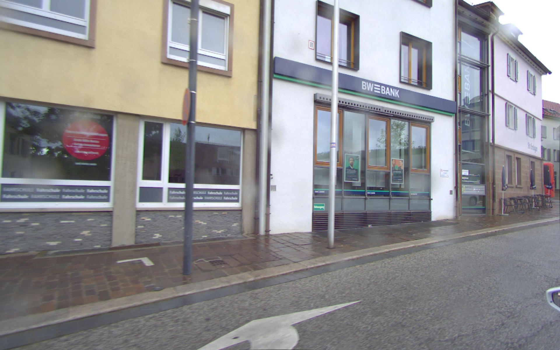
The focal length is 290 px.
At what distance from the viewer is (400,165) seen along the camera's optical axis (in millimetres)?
10504

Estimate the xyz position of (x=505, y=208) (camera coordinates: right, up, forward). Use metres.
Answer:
(11.65, -1.56, 14.96)

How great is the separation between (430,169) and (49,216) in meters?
11.7

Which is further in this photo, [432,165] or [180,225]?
[432,165]

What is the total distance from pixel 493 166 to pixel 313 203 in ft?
36.1

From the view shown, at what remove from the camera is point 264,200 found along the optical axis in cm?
786

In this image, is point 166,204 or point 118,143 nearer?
point 118,143

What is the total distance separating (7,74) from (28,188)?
7.15 feet

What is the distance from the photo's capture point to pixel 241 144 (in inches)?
312

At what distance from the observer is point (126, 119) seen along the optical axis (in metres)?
6.60

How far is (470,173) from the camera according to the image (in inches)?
520

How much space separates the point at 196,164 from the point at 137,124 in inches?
262

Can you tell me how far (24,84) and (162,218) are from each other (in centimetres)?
372

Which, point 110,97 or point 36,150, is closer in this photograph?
point 110,97

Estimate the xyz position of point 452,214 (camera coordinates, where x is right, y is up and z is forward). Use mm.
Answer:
(6783, -1431, 11452)

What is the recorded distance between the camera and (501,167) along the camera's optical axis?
14.7 m

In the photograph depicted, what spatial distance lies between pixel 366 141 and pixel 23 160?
1252 cm

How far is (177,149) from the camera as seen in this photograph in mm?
13236

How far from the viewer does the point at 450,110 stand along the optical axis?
1137cm

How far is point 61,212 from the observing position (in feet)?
19.9

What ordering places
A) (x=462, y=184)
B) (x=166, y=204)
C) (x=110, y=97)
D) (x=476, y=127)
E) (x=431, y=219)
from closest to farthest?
(x=110, y=97) → (x=166, y=204) → (x=431, y=219) → (x=462, y=184) → (x=476, y=127)

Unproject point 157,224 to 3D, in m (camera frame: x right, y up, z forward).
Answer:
(-3.01, -1.09, 6.93)

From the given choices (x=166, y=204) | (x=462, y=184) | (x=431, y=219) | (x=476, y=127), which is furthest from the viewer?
(x=476, y=127)
